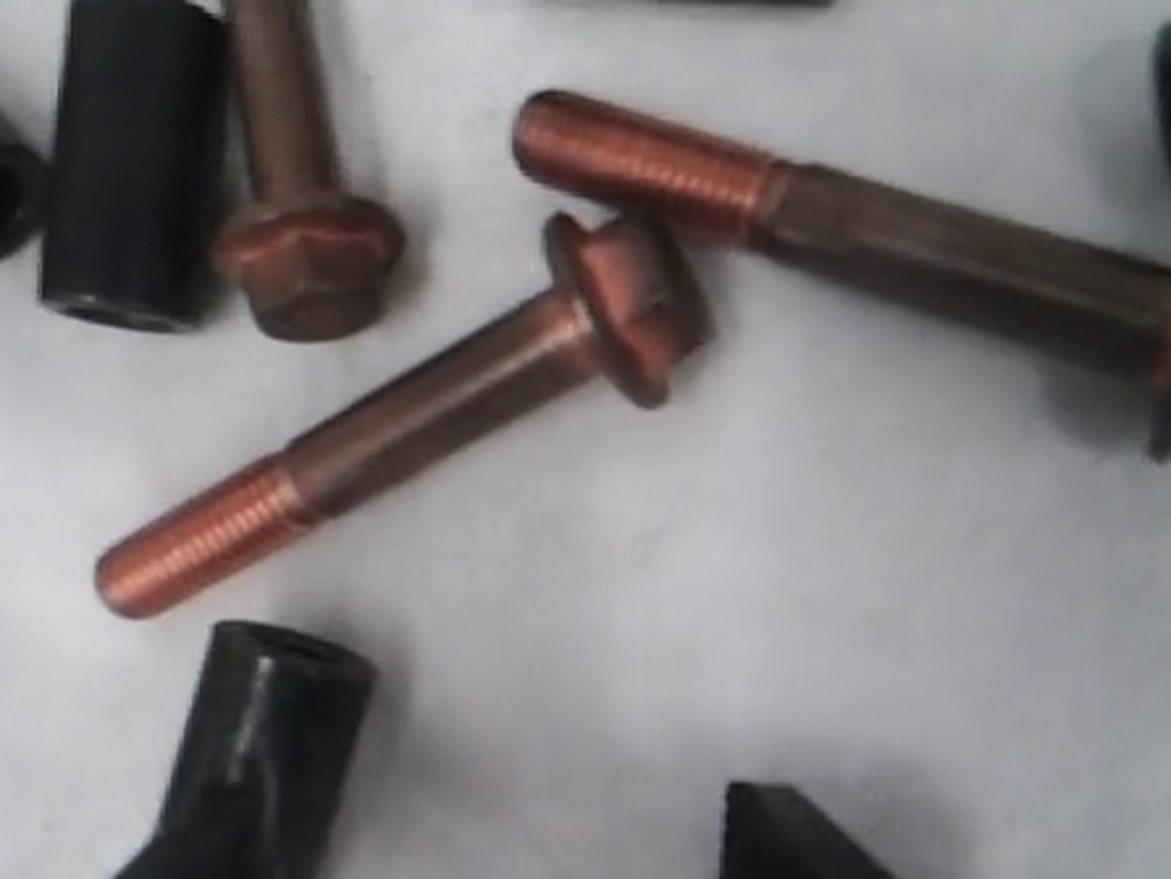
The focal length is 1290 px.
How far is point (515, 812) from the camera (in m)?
0.146
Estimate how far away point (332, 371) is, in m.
0.156
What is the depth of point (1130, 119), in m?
0.128
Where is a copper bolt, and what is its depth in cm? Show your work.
Location: (311, 250)
Edge pixels: (306, 342), (312, 32)
Size in pixels = sqrt((312 - 306)^2 + (342 - 32)^2) = 310 px
Actual size: about 3.7 cm
Distance = focal length * actual size / size in pixels = 1290 * 3.7 / 310 = 15.4 cm
